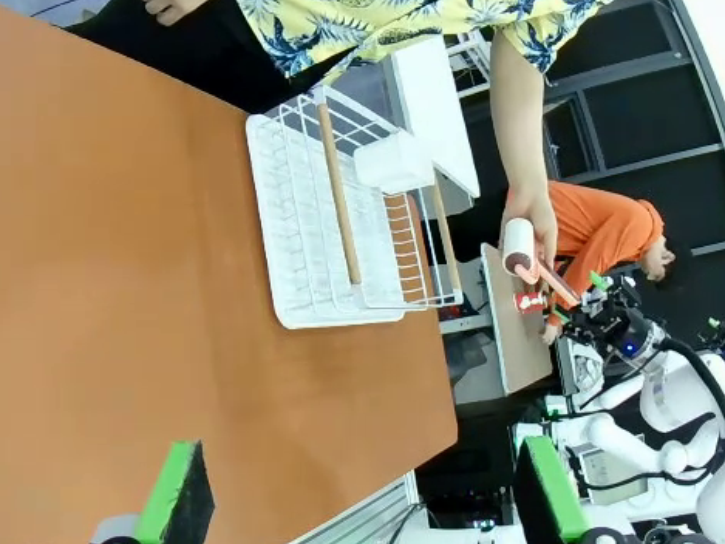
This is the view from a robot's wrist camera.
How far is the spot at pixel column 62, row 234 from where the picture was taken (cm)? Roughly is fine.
Looks like 46cm.
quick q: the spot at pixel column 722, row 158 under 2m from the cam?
No.
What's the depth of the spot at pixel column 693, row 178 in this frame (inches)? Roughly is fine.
Close to 138in.
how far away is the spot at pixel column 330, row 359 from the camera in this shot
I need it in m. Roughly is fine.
It's 0.83m away.
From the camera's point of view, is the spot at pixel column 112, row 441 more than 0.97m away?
No.
